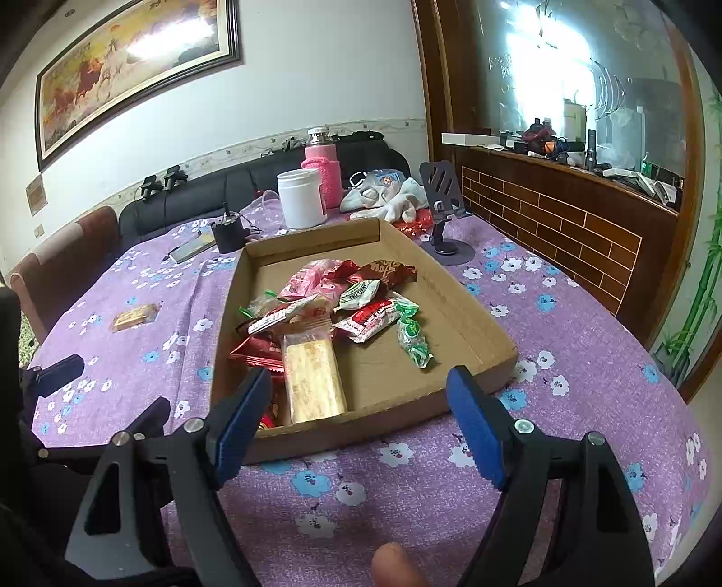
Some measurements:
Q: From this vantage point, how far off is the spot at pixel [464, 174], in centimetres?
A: 119.5
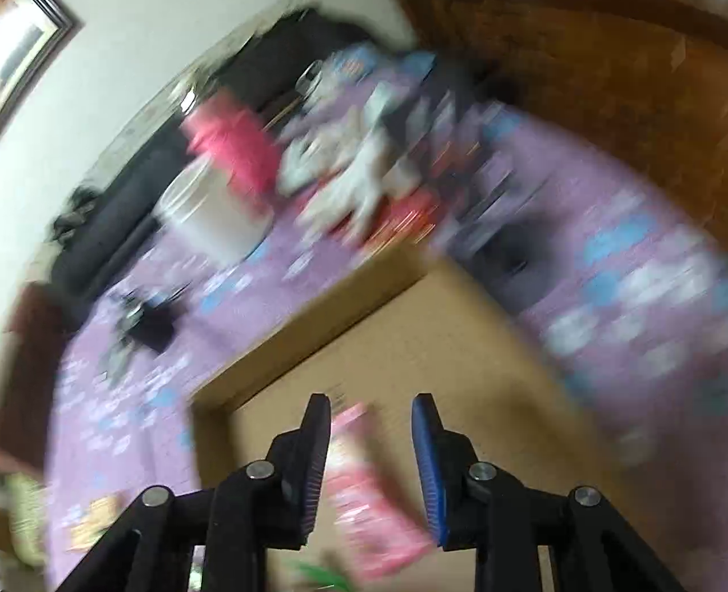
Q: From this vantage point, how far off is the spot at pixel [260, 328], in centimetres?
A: 29.4
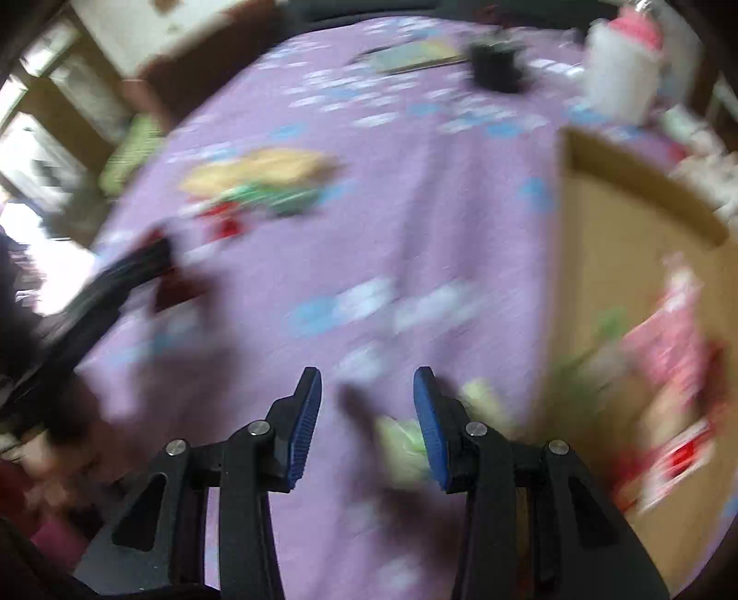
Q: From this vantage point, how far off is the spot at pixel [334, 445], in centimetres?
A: 13.0
